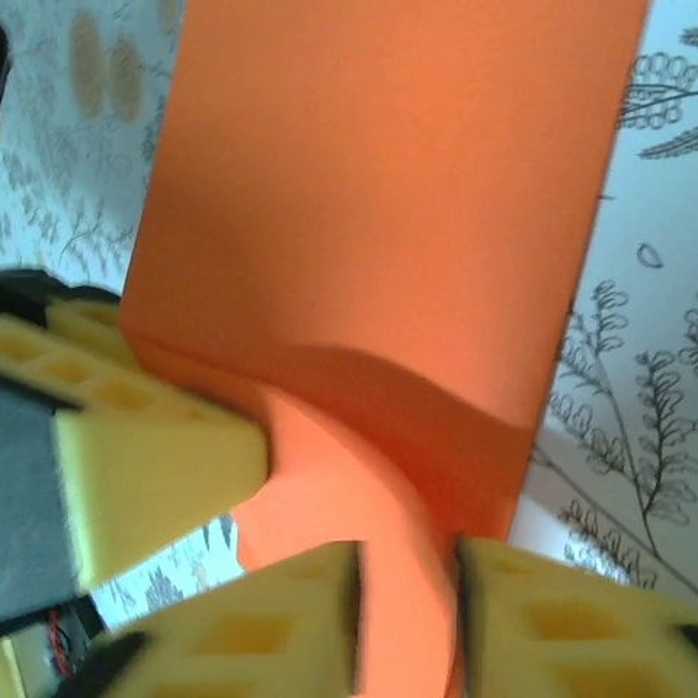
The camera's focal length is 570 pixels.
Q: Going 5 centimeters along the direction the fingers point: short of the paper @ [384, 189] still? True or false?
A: False.
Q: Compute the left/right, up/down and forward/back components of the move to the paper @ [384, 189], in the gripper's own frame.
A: Left by 0.4 centimeters, up by 5.4 centimeters and forward by 3.8 centimeters.
